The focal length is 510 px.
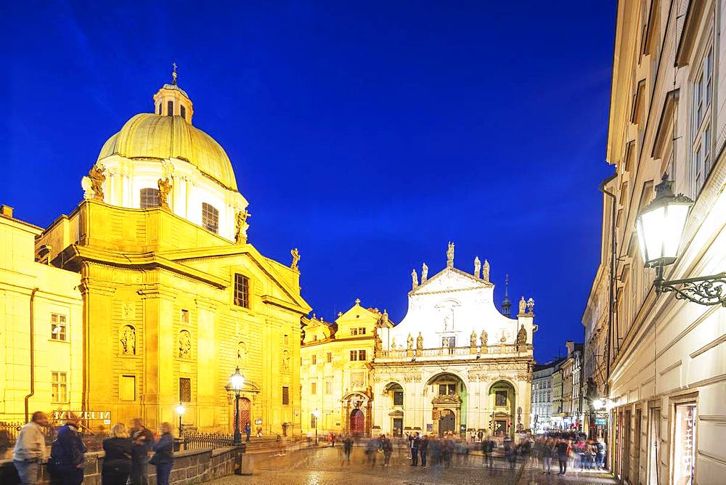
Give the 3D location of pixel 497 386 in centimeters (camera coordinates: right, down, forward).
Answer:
(1304, 1395, 4897)

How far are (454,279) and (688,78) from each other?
1840 inches

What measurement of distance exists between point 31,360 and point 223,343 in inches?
444

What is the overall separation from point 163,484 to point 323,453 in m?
22.0

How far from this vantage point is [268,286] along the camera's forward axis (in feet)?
122

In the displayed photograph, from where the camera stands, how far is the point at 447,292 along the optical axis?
52.4 meters

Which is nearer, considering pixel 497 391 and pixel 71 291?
pixel 71 291

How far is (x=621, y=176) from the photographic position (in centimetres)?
1877

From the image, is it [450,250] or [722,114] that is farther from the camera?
[450,250]

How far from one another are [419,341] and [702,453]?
157 feet

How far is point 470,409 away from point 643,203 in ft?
137

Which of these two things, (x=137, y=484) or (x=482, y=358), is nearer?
(x=137, y=484)

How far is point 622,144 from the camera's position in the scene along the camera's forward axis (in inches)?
730

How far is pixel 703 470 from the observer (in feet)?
15.8

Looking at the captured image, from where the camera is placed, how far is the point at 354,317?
59.4 meters

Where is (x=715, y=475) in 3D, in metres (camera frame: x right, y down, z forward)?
(2.98, 1.97, 4.28)

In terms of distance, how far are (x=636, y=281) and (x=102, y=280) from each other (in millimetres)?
24596

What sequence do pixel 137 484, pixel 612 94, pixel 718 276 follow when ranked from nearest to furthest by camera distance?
pixel 718 276, pixel 137 484, pixel 612 94

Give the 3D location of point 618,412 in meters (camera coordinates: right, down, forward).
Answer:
(8.86, 5.91, 17.56)

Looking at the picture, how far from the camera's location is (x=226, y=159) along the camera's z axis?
4075cm

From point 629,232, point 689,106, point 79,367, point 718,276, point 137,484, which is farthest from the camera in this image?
point 79,367

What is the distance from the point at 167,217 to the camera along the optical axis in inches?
1138

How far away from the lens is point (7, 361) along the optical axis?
21.6 metres
